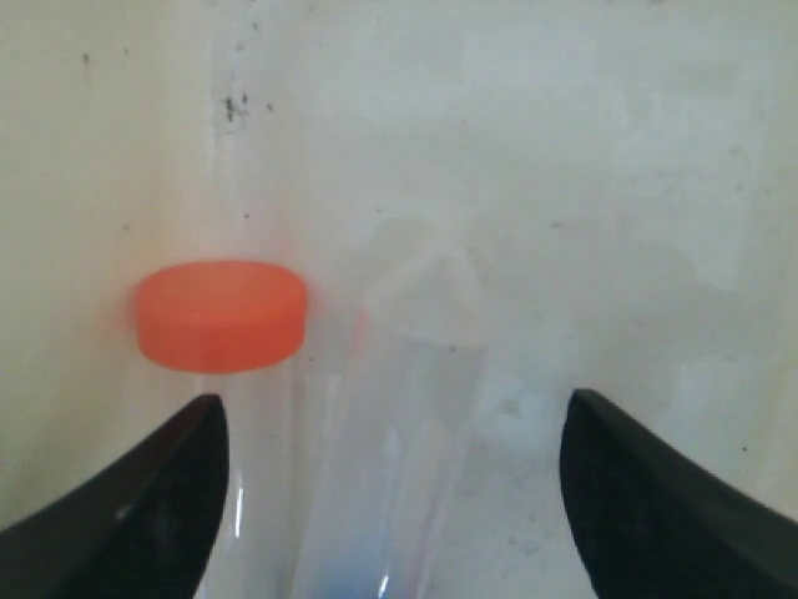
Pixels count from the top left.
distance, fingertips to the orange-red cap: 41 mm
